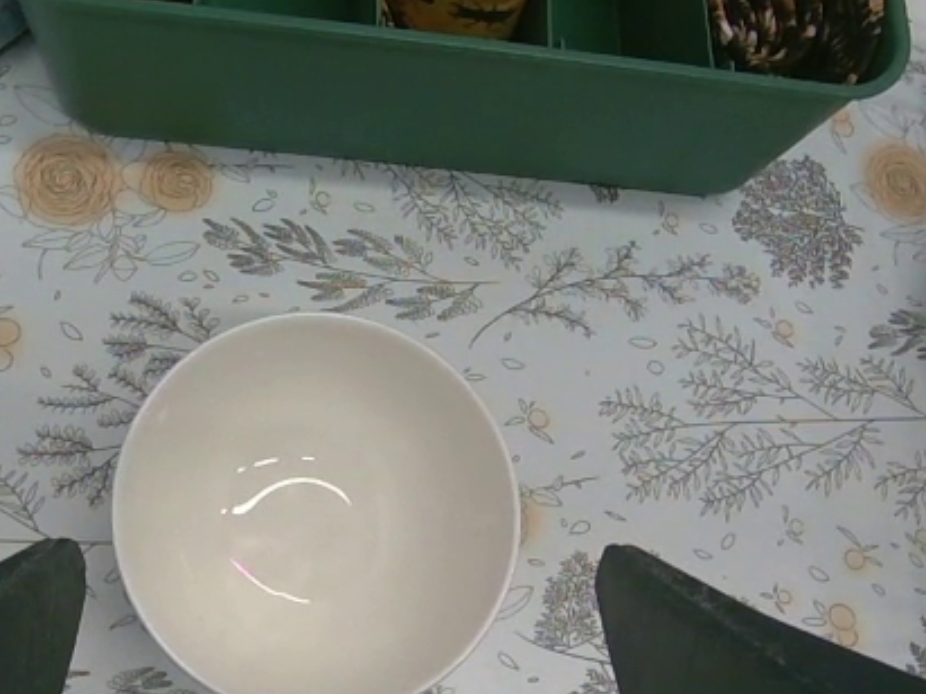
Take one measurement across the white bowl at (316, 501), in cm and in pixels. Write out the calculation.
Real size ≈ 11.5 cm
Edges: (113, 515), (517, 515)
Apparent size = 517 - 113 = 404 px
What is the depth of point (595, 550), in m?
0.327
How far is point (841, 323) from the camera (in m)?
0.366
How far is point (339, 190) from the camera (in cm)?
34.7
